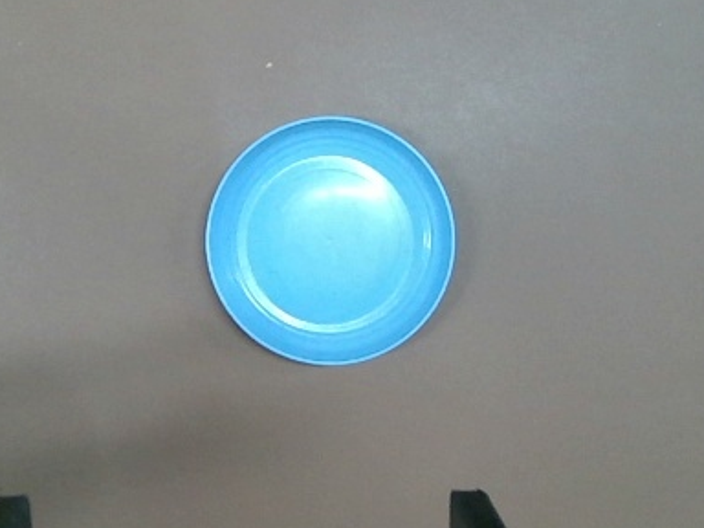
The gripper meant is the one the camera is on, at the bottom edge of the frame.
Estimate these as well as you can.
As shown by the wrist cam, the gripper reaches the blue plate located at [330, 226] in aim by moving up.
